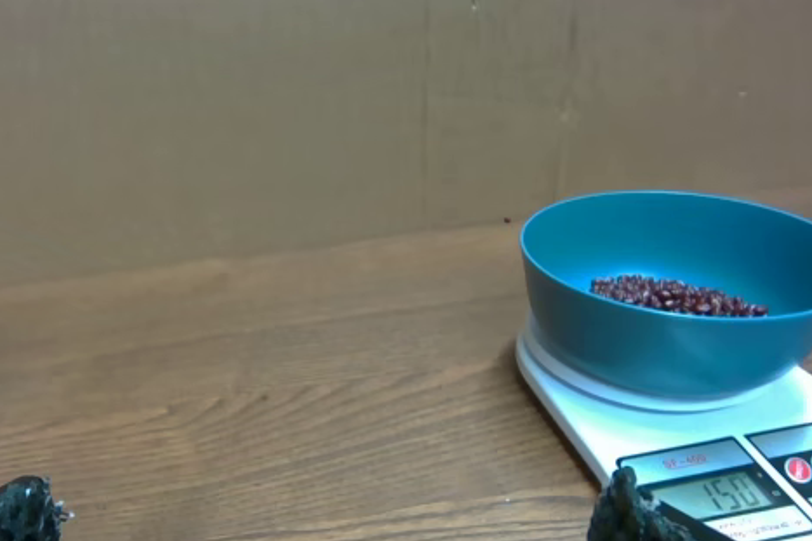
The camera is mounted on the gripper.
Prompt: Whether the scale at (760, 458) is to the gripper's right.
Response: Yes

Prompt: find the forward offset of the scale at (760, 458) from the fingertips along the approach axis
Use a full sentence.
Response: Looking down the gripper's axis, the fingertips are behind the scale at (760, 458) by 15.2 centimeters.

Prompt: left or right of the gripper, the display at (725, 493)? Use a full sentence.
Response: Compared with the jaws, the display at (725, 493) is off to the right.

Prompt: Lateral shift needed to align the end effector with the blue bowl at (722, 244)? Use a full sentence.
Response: Taken left-right from the claw, the blue bowl at (722, 244) is located 25.6 centimeters right.

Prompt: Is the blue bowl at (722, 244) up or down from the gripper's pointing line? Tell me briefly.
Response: Move down.

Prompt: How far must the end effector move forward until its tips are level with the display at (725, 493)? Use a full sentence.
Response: Projected onto the approach axis, the distance from the fingertips to the display at (725, 493) comes to 13.4 centimeters.

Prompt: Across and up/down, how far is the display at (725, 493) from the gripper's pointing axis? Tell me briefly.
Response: Shift 19.1 centimeters right and 12.7 centimeters down.

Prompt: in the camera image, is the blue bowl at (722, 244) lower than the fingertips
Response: No.

